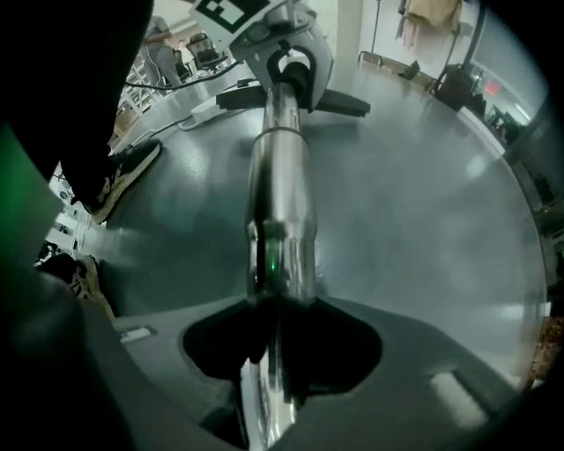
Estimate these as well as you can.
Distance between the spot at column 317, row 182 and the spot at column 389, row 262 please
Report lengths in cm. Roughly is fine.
About 13 centimeters apart.
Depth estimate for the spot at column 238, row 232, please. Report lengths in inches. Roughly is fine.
The spot at column 238, row 232 sits about 6 inches away.
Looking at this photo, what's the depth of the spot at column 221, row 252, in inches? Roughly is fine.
The camera is 6 inches from the spot at column 221, row 252.
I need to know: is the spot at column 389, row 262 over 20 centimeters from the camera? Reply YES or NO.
NO
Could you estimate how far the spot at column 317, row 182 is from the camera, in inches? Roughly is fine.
Close to 6 inches.
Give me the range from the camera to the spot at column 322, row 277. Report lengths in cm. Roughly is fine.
I'd say 12 centimeters.
